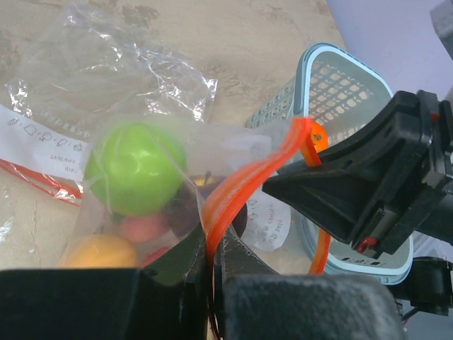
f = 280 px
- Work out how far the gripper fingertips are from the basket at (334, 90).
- About 36.7 centimetres
